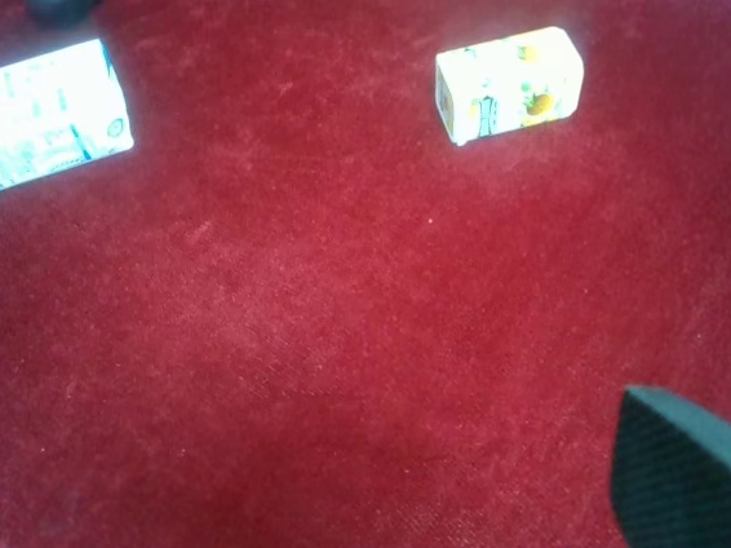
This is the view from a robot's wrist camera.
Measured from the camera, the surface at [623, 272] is 42 centimetres away.
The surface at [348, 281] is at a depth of 43 centimetres.
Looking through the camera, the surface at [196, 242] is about 46 centimetres away.
